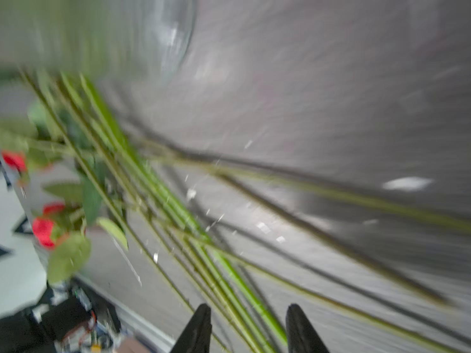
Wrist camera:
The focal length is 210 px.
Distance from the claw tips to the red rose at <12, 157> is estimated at 0.307 m.
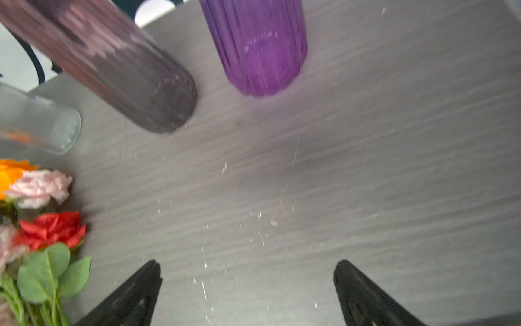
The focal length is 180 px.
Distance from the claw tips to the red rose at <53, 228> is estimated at 0.316 m.
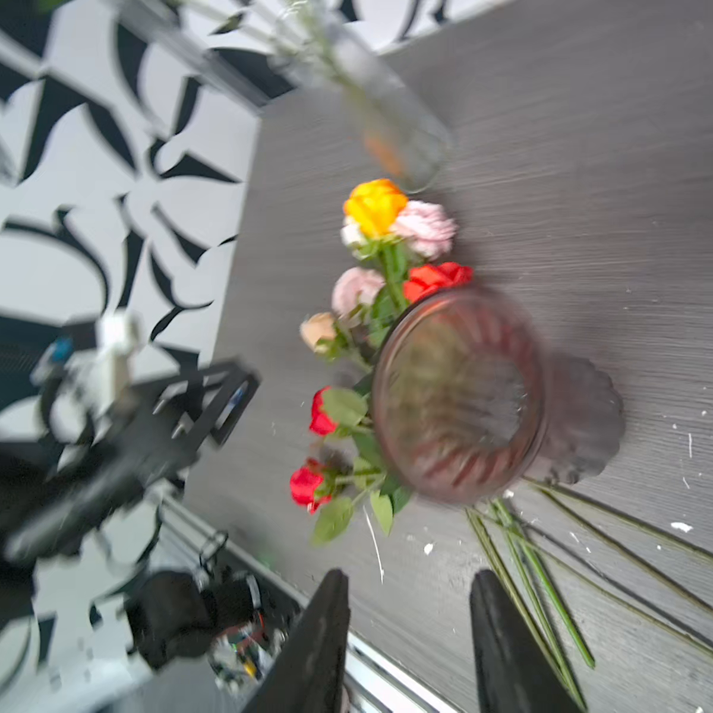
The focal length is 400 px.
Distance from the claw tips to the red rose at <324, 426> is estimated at 0.394 m.
